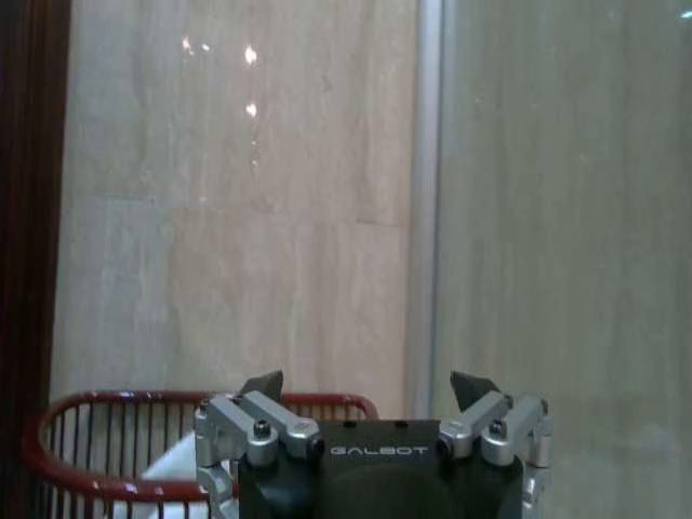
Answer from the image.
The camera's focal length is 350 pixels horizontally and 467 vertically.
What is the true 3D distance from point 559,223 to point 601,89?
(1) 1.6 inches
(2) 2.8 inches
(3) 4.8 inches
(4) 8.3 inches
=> (4)
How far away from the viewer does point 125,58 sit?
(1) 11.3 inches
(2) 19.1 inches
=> (2)
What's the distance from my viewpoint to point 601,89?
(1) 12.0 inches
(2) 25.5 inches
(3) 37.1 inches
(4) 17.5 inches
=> (2)
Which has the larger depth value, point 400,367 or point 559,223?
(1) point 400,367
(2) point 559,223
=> (2)
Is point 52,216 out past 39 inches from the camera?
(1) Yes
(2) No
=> (2)
